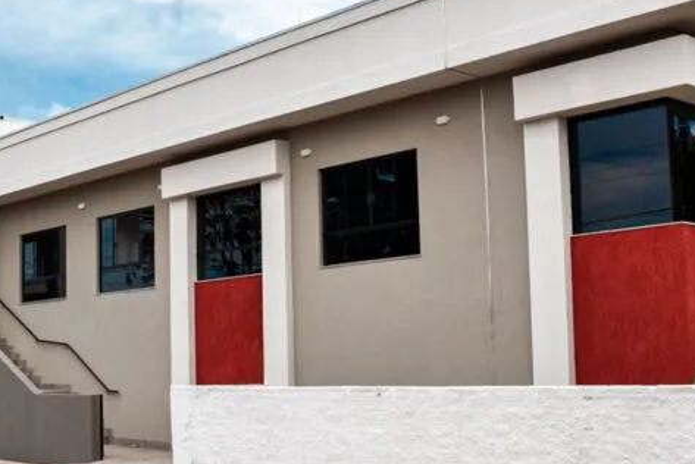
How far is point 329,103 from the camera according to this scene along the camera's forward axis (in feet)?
55.9

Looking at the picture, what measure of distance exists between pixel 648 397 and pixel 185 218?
36.4 ft

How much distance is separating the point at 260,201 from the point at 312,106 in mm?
2457

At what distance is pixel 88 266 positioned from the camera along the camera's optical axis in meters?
23.2

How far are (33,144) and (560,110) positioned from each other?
13.3 m

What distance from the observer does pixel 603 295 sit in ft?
46.2

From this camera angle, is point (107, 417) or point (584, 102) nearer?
point (584, 102)

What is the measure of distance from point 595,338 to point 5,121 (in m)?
17.9

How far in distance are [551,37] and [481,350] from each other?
4.25 m

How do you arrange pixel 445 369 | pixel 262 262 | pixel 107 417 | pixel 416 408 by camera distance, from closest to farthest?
1. pixel 416 408
2. pixel 445 369
3. pixel 262 262
4. pixel 107 417

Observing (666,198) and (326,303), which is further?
(326,303)

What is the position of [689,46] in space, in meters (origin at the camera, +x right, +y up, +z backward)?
(3.99, 2.17, -13.44)

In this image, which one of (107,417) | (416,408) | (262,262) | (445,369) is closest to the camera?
(416,408)

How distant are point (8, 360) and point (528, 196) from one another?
11041 mm

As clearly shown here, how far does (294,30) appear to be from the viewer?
1769 centimetres

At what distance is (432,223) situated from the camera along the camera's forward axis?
1614 cm

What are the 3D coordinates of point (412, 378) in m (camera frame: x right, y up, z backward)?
(0.92, -2.09, -16.24)

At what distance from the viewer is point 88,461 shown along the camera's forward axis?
18.7 meters

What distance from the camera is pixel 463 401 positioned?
41.4 ft

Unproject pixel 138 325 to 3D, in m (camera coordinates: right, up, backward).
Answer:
(-4.06, -1.82, -21.79)

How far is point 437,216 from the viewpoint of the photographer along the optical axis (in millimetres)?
16098

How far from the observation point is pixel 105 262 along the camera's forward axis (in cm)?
2297

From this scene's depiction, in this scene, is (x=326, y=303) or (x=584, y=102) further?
(x=326, y=303)
